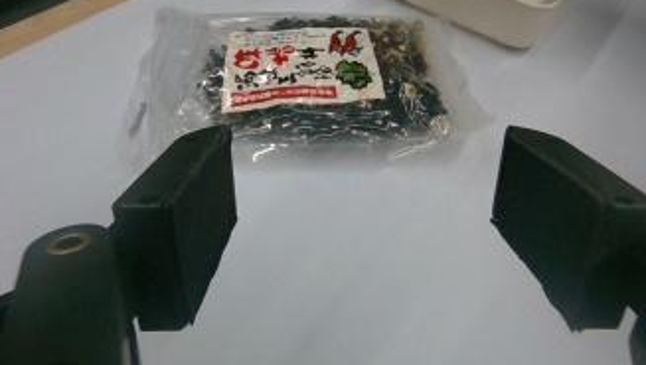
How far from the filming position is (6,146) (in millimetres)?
312

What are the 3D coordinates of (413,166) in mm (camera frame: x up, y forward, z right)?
(12, 313, 67)

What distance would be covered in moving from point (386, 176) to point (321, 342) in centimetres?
12.5

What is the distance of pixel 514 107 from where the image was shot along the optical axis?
0.356 meters

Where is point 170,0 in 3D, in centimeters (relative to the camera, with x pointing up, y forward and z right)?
(18.4, 43.7, -15.4)

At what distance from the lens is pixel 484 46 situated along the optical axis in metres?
0.407

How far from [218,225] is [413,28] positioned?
1.160 feet

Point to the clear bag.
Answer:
(313, 77)

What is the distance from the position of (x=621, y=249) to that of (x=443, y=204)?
223 millimetres

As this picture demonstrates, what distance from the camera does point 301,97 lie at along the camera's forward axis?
1.032ft

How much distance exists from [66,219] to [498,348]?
272mm

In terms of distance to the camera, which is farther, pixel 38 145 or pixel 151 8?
pixel 151 8

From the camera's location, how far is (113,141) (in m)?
0.318

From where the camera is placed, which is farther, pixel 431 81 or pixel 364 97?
pixel 431 81

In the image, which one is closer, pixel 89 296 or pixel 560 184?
pixel 89 296

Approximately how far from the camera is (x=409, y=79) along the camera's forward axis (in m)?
0.330

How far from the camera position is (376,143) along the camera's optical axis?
1.004ft

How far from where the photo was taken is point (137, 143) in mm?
316
